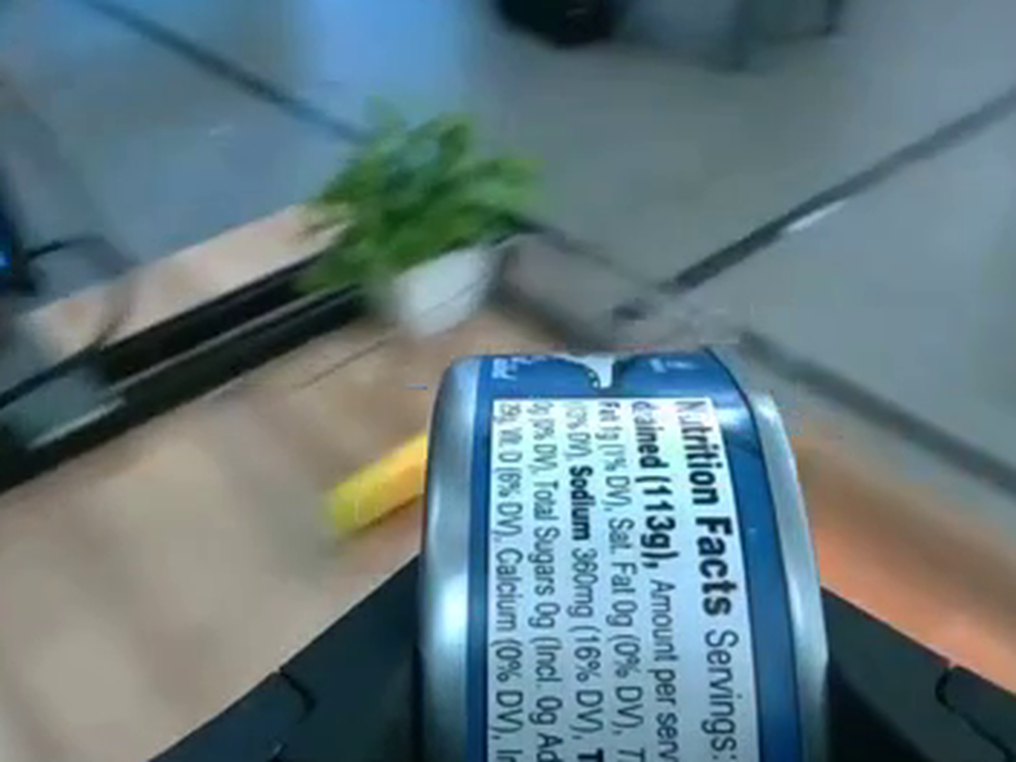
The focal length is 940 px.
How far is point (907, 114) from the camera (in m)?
3.020
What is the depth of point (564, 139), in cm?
293.4
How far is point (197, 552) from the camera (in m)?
0.547
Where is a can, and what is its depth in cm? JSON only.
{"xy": [624, 636], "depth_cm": 7.7}
